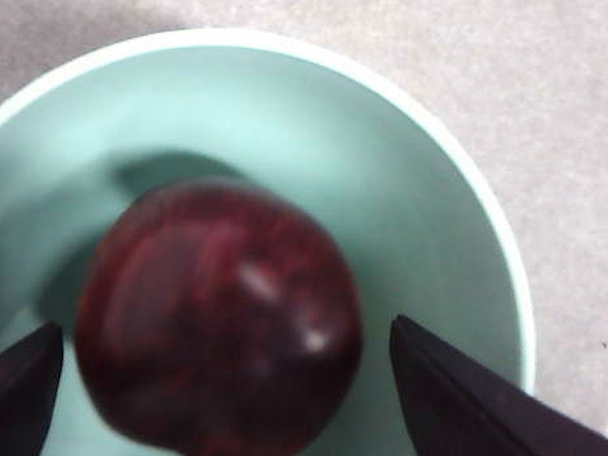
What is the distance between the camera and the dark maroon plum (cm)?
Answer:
10.8cm.
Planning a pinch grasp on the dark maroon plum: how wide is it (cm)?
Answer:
5.5cm.
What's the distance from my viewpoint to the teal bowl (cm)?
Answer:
11.1cm.
